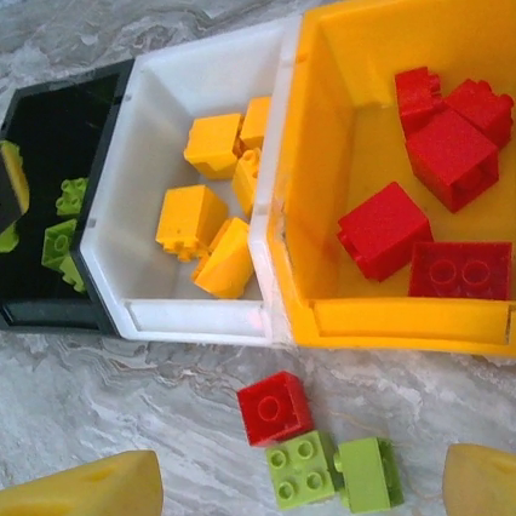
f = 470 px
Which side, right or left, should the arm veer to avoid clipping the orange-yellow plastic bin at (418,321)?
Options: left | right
left
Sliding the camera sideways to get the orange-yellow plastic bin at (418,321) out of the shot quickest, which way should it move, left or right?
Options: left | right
left
